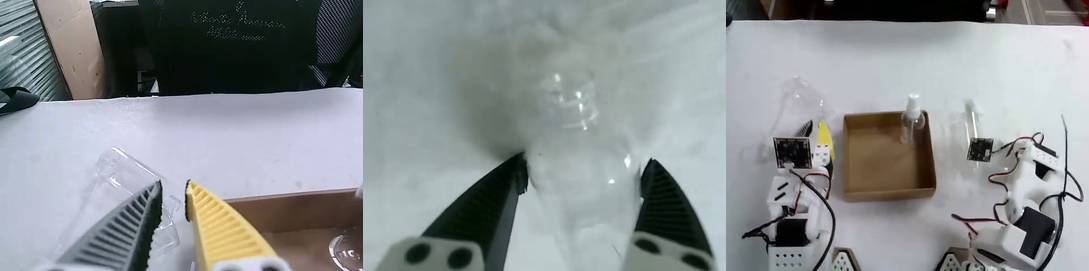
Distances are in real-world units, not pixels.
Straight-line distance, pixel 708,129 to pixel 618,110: 0.060 m.
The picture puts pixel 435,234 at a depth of 0.083 m.
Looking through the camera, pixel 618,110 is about 0.135 m away.
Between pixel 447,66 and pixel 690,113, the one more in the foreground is pixel 447,66.
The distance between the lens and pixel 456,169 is 0.137 m.
